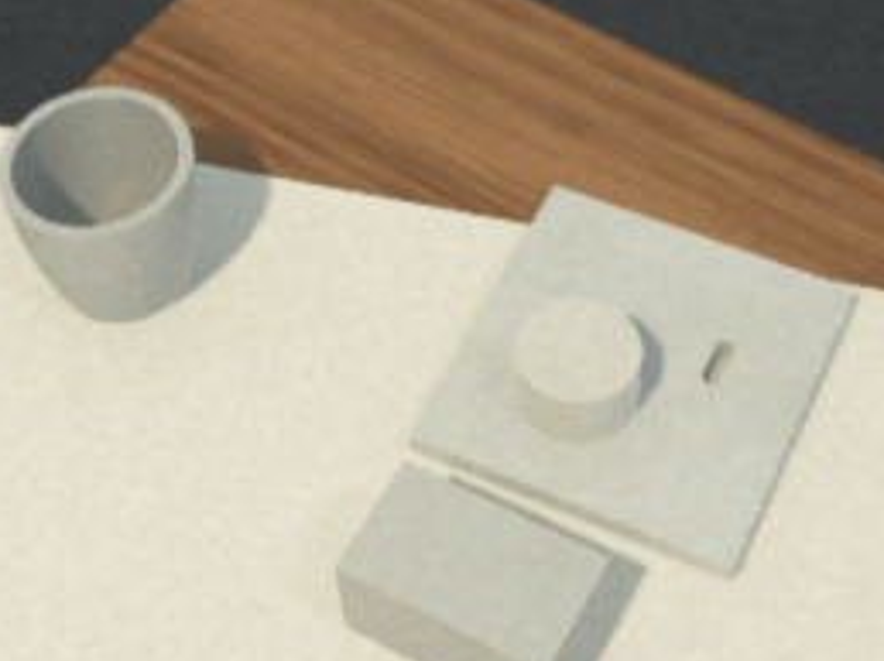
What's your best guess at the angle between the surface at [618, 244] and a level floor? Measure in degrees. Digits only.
0

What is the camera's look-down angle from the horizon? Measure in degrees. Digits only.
55

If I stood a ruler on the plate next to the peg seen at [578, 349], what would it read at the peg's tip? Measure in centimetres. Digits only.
2.4

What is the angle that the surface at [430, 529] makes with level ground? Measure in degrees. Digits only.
0

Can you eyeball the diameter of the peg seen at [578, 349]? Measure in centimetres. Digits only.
4.0

